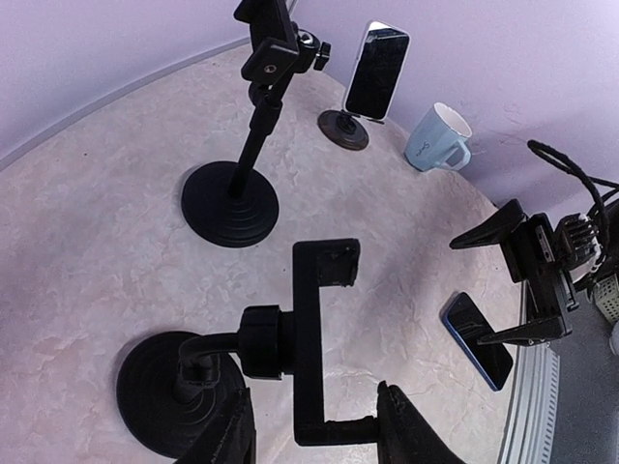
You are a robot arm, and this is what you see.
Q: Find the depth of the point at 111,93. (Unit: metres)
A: 0.408 metres
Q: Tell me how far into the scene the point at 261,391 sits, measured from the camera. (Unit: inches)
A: 11.3 inches
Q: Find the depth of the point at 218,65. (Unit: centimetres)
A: 52.4 centimetres
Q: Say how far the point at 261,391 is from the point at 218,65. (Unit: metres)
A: 0.506 metres
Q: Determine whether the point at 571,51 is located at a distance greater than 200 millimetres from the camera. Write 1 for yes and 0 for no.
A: 1
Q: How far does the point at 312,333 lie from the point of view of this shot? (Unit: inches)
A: 3.8 inches
